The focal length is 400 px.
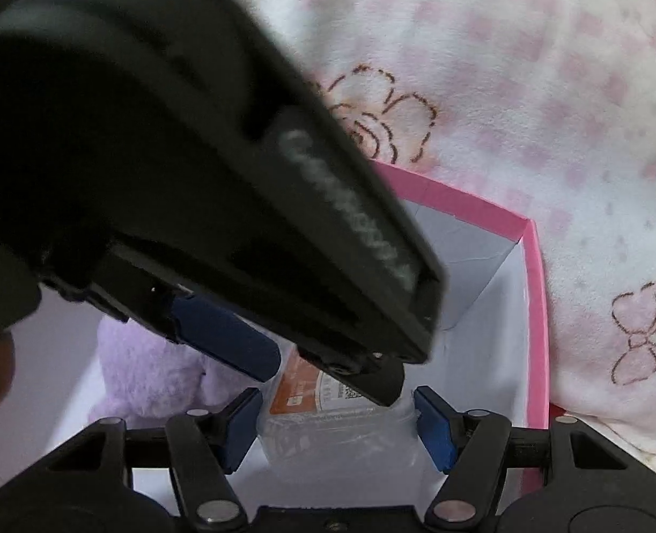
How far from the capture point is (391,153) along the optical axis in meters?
0.208

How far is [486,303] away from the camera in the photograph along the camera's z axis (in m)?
0.204

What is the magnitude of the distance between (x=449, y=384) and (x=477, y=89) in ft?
0.542

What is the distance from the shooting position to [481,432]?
0.082m

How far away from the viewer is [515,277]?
0.573 ft

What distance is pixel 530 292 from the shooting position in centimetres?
15.5

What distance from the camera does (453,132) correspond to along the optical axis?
198mm

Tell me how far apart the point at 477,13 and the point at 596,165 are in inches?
4.02

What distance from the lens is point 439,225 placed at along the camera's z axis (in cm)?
19.4

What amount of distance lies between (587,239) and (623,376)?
0.298 feet

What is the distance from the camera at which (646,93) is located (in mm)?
145

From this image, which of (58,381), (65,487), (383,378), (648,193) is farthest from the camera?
(58,381)

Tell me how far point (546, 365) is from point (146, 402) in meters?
0.175

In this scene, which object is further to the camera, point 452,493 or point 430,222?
point 430,222

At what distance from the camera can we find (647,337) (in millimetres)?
176

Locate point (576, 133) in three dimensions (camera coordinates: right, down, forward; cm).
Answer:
(13.0, -7.4, 17.4)

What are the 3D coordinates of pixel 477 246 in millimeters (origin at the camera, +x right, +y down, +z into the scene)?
(77, -11, 196)

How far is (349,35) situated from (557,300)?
18.4cm

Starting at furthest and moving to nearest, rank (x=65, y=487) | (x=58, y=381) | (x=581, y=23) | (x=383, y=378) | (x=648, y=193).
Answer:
(x=58, y=381)
(x=648, y=193)
(x=581, y=23)
(x=383, y=378)
(x=65, y=487)

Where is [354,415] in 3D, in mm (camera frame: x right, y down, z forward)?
(8, 46, 117)

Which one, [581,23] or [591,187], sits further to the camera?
[591,187]

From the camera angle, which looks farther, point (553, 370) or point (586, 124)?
point (553, 370)

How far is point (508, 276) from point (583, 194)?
6.9cm
